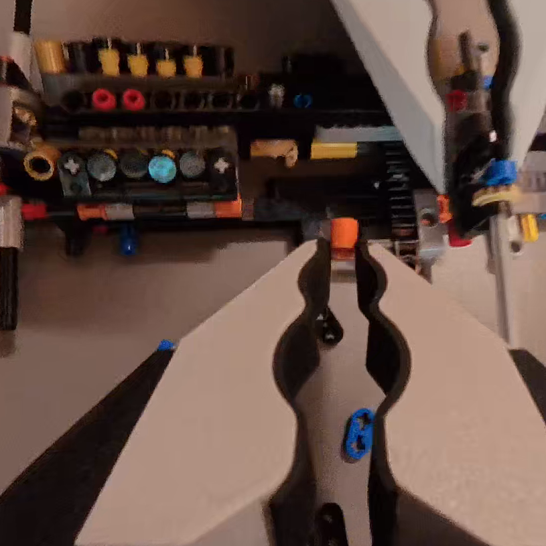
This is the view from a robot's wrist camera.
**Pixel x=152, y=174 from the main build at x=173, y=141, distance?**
12 millimetres.

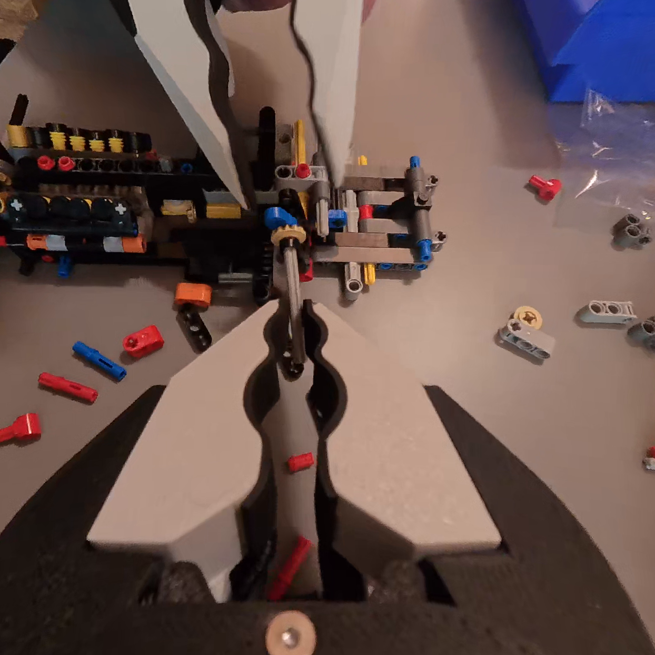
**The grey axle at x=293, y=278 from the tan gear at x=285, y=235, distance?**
17 millimetres.

